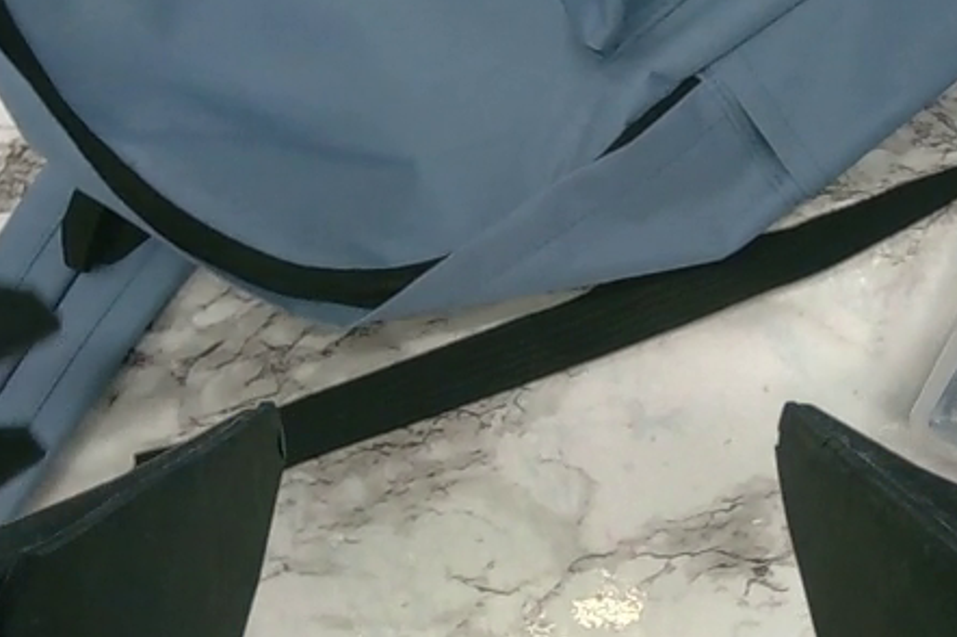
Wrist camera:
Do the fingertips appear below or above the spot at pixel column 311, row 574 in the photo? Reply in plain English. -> The fingertips appear above the spot at pixel column 311, row 574 in the photo.
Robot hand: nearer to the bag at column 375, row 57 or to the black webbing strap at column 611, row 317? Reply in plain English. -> That's the black webbing strap.
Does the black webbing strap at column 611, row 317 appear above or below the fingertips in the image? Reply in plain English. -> In the image, the black webbing strap at column 611, row 317 is above the fingertips.
